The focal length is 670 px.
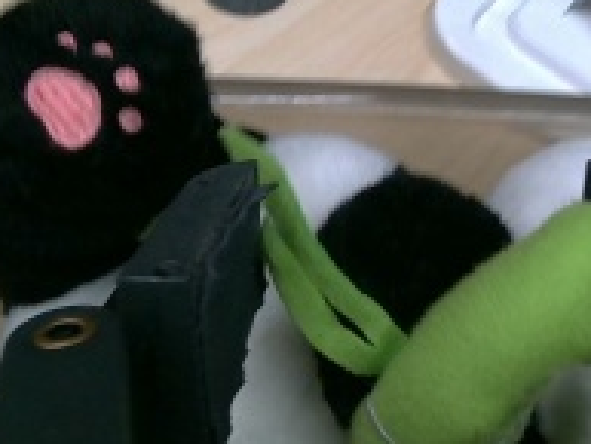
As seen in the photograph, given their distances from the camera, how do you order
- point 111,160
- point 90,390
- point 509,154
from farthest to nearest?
point 509,154 → point 111,160 → point 90,390

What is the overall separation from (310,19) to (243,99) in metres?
0.20

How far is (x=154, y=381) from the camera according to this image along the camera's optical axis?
78 mm

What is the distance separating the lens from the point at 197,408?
0.08 metres

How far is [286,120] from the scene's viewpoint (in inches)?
6.47

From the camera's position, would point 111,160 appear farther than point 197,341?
Yes

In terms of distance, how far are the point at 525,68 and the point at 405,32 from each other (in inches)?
2.58

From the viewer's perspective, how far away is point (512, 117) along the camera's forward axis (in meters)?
0.16

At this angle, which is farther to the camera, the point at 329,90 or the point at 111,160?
the point at 329,90

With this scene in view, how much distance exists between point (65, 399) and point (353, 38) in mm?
303

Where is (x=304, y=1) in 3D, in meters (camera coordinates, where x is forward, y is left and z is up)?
(0.349, -0.005, 0.118)

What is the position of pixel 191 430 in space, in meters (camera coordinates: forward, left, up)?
(0.079, 0.012, -0.024)

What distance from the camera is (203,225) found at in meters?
0.09

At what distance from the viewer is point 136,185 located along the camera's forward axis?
0.14 meters

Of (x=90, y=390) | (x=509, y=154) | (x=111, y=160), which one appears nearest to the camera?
(x=90, y=390)

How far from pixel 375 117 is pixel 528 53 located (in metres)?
0.21

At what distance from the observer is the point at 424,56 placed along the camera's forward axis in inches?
13.22

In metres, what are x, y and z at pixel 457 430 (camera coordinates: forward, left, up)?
(0.082, -0.020, -0.026)

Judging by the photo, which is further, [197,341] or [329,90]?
[329,90]

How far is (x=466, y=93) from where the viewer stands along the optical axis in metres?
0.17

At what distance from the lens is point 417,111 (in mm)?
164

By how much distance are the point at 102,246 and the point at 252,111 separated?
0.174ft

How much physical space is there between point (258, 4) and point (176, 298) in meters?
0.31
